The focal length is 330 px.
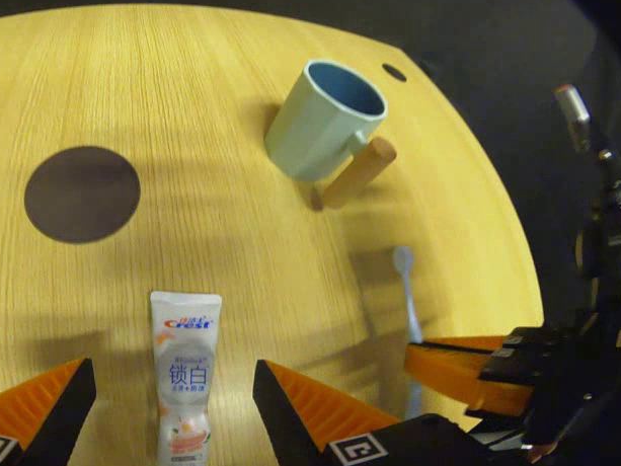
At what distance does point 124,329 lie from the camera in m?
0.18

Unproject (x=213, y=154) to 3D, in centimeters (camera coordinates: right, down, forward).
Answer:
(-8.7, -8.3, 28.2)

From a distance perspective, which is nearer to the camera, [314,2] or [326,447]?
[326,447]

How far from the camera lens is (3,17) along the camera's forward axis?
10.05 inches

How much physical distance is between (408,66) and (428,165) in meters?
0.43

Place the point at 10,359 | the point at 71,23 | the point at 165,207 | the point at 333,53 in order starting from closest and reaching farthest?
the point at 10,359 → the point at 165,207 → the point at 71,23 → the point at 333,53

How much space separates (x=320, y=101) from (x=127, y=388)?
0.918 ft

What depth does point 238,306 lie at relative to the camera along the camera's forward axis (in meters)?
0.23

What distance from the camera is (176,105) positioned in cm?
29.3

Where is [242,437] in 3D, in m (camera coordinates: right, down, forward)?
(-0.031, 0.168, 0.192)

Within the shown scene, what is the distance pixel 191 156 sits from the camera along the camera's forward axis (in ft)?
0.89

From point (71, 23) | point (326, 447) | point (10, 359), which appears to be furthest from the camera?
point (71, 23)

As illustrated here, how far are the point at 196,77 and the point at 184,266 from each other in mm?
267

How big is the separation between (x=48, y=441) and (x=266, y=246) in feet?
0.73

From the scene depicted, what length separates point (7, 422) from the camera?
53mm

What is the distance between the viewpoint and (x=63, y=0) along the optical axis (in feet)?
1.02

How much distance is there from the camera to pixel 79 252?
0.19m

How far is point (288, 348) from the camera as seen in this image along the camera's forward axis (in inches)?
9.33

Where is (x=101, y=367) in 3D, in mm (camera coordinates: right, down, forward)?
(-128, 105, 164)

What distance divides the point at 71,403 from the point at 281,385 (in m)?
0.09

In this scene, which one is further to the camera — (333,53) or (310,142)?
(333,53)

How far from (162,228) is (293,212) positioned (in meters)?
0.12
